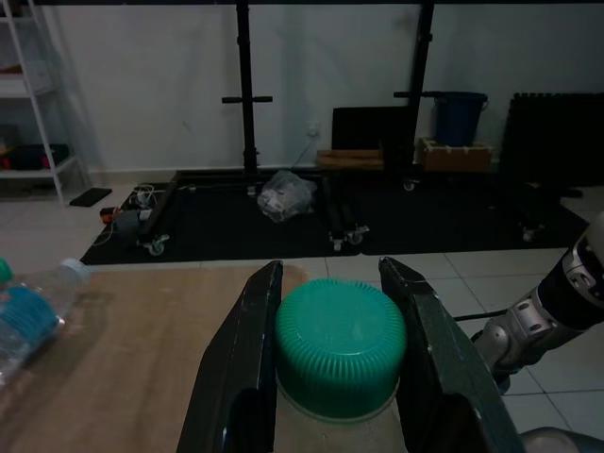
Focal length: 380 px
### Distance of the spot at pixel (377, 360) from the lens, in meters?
0.069m.

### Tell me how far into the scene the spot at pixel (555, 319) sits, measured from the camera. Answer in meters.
0.360m.

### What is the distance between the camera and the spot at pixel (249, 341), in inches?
2.6in.

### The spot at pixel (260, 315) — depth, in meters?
0.072m.

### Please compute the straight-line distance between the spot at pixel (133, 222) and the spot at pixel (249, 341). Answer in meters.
1.783m.

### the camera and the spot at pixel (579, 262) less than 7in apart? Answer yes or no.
No.

